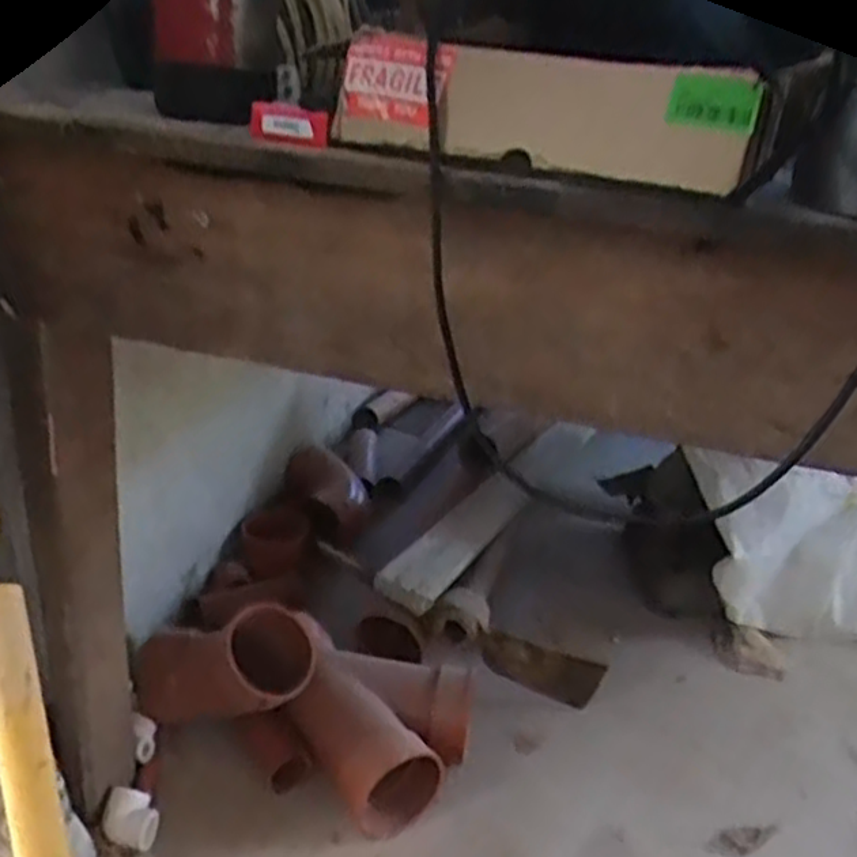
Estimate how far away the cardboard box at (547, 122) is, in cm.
56.2
